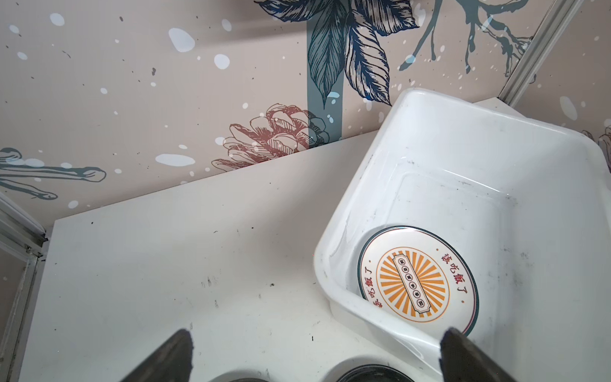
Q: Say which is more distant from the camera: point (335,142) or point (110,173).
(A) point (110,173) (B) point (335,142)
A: B
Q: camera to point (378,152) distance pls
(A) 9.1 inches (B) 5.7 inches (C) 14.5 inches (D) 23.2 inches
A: C
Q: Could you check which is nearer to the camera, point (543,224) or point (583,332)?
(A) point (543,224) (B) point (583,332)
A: B
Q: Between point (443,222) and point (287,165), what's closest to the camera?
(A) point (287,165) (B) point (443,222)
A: B
